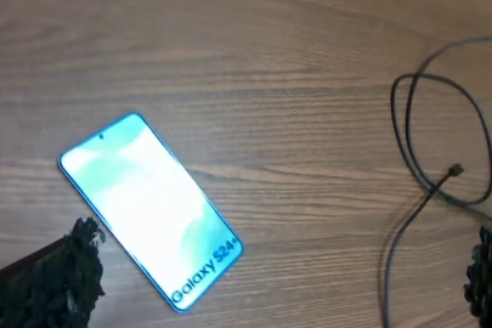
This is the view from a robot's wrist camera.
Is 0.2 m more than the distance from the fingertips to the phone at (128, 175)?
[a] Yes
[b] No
[b]
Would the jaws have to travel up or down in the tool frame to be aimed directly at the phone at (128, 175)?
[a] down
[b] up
[a]
